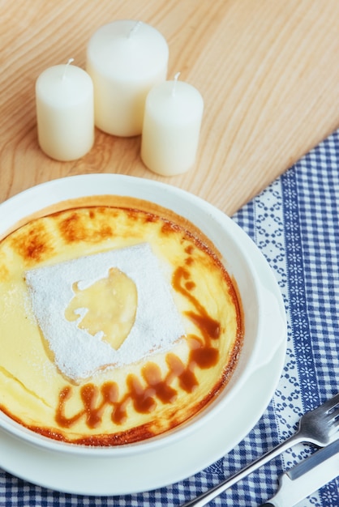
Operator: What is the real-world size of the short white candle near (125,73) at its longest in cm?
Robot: 8.4
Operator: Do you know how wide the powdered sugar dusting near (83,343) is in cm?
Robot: 8.5
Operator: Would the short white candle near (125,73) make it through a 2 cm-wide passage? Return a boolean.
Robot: false
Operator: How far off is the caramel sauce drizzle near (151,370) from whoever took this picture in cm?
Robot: 64.1
